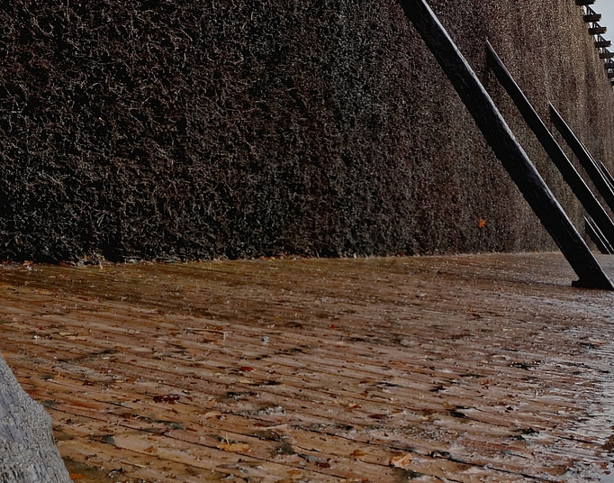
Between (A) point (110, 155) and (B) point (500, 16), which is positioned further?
(B) point (500, 16)

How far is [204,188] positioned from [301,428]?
404 cm

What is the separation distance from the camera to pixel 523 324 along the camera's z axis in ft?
13.3

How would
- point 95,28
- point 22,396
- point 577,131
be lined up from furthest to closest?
1. point 577,131
2. point 95,28
3. point 22,396

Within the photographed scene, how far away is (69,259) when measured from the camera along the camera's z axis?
4843mm

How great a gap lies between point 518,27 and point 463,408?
13.8 metres

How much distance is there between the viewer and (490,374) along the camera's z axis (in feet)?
9.09

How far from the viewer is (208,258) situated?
5.94 meters

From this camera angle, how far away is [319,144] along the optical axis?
741 cm

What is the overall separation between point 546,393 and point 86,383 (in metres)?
1.51

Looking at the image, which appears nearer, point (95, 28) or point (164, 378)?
point (164, 378)

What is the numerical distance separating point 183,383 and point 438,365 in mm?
1024

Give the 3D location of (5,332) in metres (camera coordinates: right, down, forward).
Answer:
(-1.12, 0.34, 2.86)

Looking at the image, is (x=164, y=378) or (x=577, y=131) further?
(x=577, y=131)

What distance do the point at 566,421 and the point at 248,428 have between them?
941 mm

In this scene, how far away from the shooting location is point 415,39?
9.67 meters

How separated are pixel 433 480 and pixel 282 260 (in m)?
4.99

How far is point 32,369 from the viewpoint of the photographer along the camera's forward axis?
2.38 m

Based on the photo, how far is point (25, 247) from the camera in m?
4.60

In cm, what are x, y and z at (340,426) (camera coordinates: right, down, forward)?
(9, 51, 206)

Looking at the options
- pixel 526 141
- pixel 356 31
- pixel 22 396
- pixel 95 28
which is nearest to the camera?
pixel 22 396

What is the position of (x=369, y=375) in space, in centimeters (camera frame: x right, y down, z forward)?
(23, 48, 266)

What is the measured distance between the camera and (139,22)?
17.3 ft
